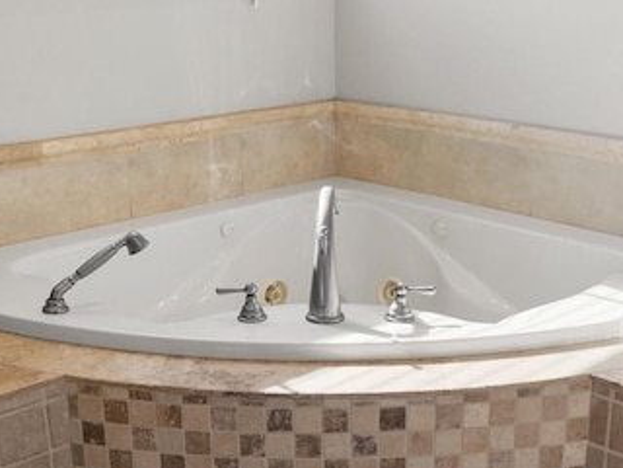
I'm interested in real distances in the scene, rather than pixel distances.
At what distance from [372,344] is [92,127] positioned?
1.21 m

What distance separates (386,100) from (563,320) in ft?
4.38

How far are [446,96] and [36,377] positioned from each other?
5.27ft

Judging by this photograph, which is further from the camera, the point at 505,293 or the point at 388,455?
the point at 505,293

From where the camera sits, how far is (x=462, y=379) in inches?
69.8

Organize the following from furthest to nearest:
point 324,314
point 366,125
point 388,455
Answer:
1. point 366,125
2. point 324,314
3. point 388,455

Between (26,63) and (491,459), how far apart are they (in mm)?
1557

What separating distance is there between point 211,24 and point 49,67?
514mm

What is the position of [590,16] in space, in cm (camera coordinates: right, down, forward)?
(71, -55, 257)

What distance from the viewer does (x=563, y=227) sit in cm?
267

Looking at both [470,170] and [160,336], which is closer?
[160,336]

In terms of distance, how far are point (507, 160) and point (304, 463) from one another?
4.36 feet

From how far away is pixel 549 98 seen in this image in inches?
107

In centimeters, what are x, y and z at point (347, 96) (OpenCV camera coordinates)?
(12, -44, 327)

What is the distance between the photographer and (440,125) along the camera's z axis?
297 centimetres

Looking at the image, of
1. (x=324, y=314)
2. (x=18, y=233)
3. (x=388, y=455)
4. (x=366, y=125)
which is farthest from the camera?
(x=366, y=125)

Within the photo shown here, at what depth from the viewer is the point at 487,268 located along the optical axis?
271 centimetres

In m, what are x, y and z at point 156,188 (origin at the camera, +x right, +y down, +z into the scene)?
(-0.44, -0.13, 2.86)

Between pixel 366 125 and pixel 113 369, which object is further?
pixel 366 125

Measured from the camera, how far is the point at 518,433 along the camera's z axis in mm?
1782

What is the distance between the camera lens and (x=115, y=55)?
274 centimetres

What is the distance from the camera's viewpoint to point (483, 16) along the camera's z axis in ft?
9.28

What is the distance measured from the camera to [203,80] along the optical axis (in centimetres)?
293
